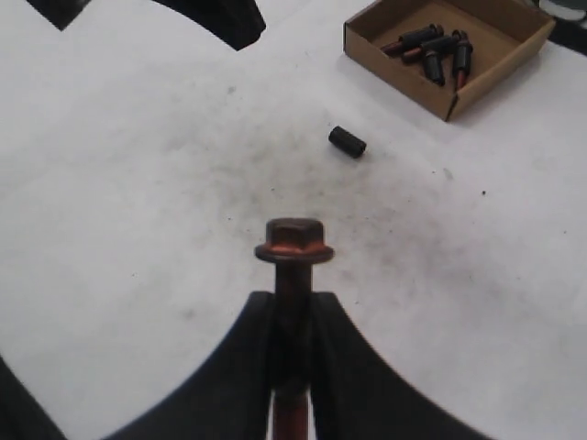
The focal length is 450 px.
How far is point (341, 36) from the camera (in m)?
0.587
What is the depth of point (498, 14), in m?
0.554
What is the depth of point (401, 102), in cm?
52.4
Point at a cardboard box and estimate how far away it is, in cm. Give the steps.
Position in the image: (508, 31)
Edges: (356, 60), (526, 60)
Apparent size = 526 - 356 = 170 px
True size ≈ 19.6 cm
Depth = focal length · true size / apparent size = 450 · 19.6 / 170 = 51.9 cm
